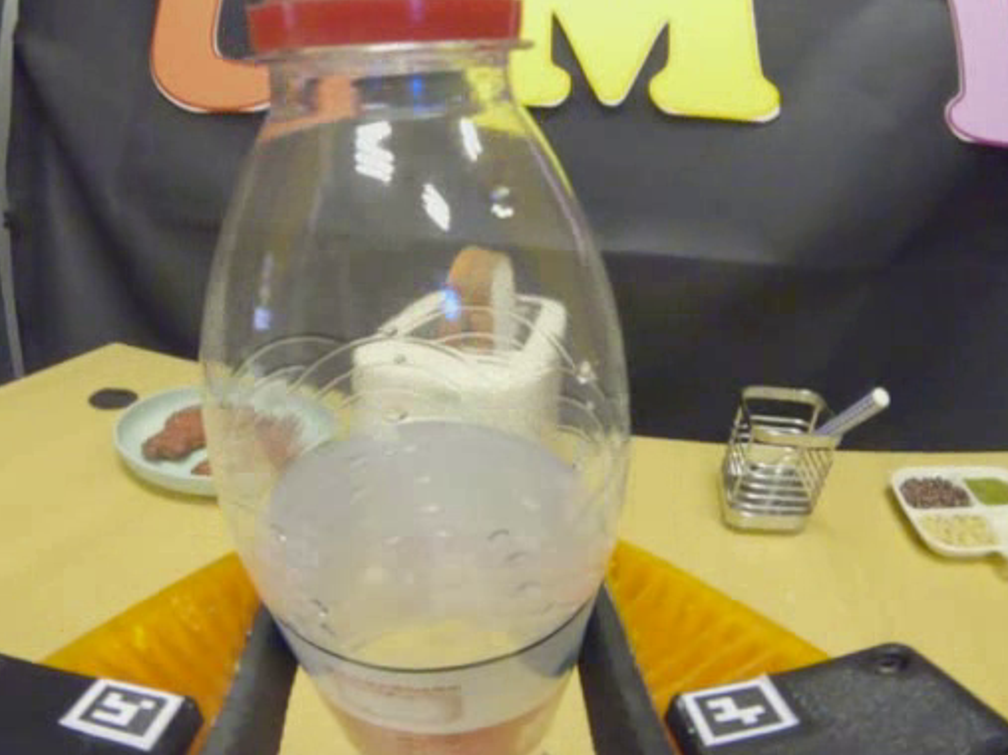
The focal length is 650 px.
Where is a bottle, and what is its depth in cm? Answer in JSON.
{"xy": [408, 308], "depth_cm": 7.6}
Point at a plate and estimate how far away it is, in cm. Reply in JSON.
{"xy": [947, 527], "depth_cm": 34.5}
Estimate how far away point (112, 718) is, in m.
0.061
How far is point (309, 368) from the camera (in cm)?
7.9
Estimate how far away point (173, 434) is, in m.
0.520
